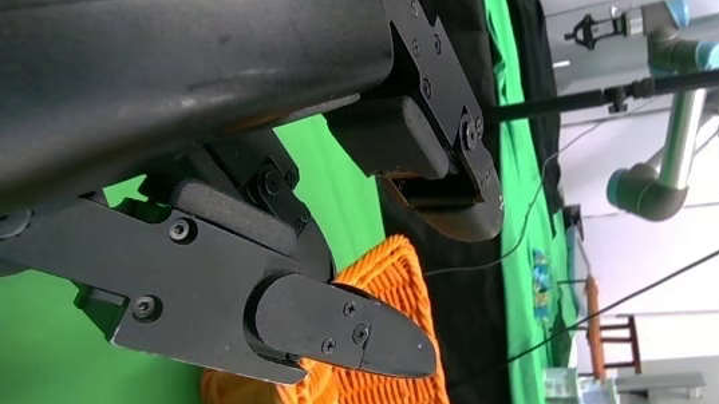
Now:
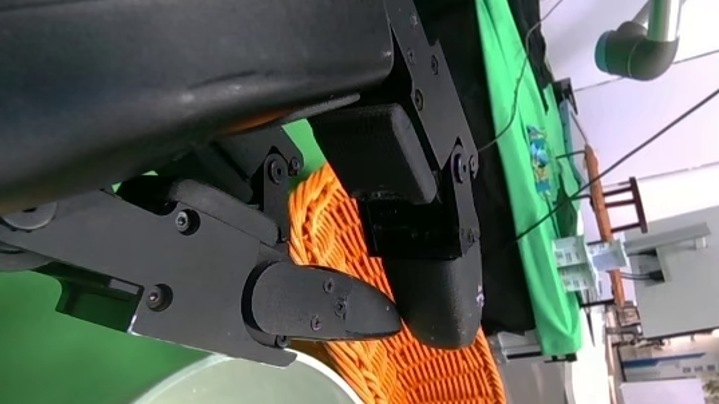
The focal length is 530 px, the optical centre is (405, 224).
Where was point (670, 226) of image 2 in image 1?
[664, 370]
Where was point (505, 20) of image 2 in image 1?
[525, 148]
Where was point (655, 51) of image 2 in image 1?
[665, 195]
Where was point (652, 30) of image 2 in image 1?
[664, 175]
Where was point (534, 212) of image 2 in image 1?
[529, 337]
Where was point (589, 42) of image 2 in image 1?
[602, 177]
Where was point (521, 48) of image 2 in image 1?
[537, 175]
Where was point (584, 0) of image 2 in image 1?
[602, 136]
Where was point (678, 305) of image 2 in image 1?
out of view
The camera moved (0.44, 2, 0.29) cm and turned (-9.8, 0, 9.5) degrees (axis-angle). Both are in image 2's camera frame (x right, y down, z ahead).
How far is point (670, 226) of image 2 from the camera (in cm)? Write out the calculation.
Match in image 1: (664, 370)
Lens distortion: small
Without the rotation = (664, 370) rotated by (9.8, 0, -9.5) degrees = (670, 233)
Shift in y = 233 - 226 = 7 px, too small to triangulate
Depth by eye: about 142.8 cm
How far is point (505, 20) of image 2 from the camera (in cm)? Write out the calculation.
Match in image 1: (525, 148)
Lens distortion: small
Without the rotation = (525, 148) rotated by (9.8, 0, -9.5) degrees = (508, 33)
Shift in y = 33 - 20 = 13 px
Pixels from centre = 33 - 224 = -191 px
Depth = (focal length * move down - pixels from centre * move ahead) / shift = (530 * 2 - (-191) * 0.29) / 13 = (1060 - (-55.39)) / 13 = 1115.39 / 13 = 85.8 cm
